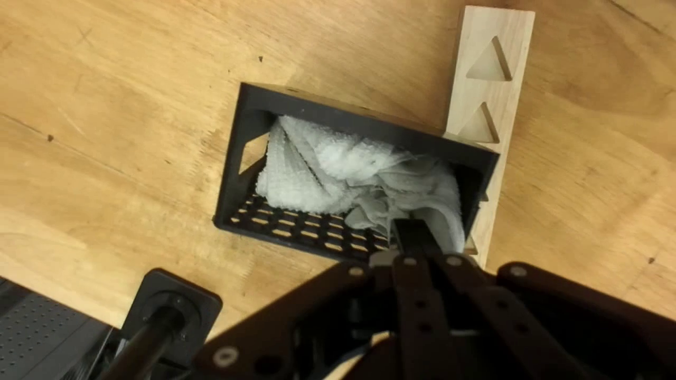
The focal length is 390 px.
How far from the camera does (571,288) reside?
0.11 metres

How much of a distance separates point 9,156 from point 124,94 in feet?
0.39

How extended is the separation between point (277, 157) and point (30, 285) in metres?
0.30

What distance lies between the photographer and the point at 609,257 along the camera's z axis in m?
0.35

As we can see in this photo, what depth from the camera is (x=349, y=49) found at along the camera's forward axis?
12.08 inches

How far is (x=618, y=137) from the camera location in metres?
0.32

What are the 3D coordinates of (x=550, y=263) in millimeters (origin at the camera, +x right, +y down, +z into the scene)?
(189, 64, 349)

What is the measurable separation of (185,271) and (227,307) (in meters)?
0.05

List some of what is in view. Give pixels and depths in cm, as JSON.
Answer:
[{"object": "black box", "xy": [364, 126], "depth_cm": 18.5}]

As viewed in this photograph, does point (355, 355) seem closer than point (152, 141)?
Yes

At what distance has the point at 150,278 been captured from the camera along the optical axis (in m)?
0.35

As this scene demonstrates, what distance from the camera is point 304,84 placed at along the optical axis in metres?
0.32

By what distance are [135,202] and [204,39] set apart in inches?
6.07

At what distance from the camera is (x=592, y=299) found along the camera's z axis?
106mm

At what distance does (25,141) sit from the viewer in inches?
13.07

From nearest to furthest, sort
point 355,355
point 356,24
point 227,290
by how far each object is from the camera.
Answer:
point 355,355, point 356,24, point 227,290

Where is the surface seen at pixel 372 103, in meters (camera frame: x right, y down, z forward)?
(0.026, -0.072, 0.317)

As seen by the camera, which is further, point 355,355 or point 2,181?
point 2,181
